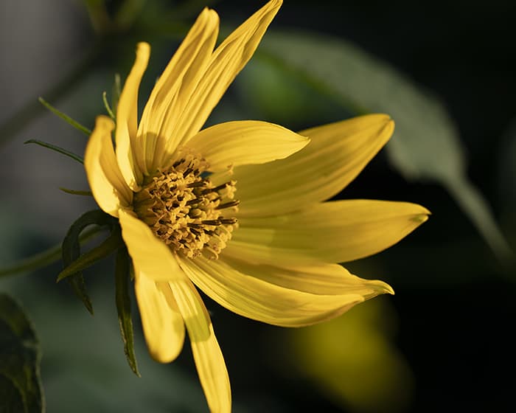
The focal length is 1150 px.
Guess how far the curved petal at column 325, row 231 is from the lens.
0.167m.
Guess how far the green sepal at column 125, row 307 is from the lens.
0.145m.
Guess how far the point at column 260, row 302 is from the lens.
0.158m.
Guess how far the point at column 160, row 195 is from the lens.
0.161m.
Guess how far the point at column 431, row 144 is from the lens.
0.211m.
